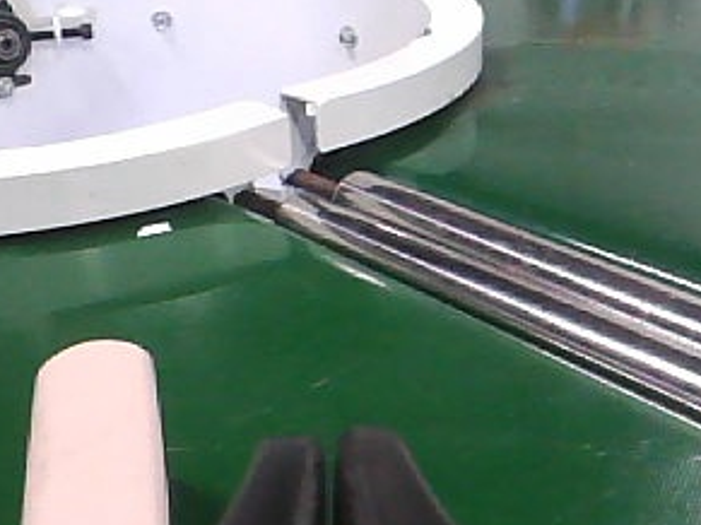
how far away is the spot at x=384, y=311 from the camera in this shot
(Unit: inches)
20.9in
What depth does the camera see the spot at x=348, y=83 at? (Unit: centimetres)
71.4cm
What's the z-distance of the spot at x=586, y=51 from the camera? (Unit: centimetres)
92.3cm
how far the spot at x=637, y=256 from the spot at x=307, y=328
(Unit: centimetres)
17.4cm
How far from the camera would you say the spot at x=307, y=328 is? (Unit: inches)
20.4in
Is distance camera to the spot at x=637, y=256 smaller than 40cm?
nope
